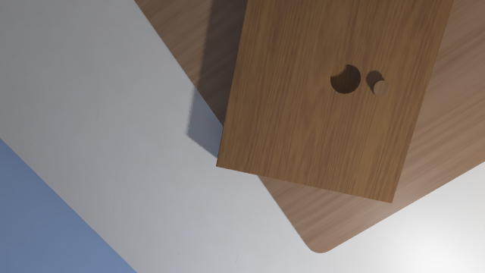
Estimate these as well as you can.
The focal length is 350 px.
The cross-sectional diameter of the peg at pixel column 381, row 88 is 1.5 centimetres.
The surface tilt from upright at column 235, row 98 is 90 degrees.
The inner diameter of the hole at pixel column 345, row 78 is 2.9 centimetres.
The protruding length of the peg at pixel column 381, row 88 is 0.7 centimetres.
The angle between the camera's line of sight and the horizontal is 78 degrees.
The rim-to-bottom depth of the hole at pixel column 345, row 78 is 1.2 centimetres.
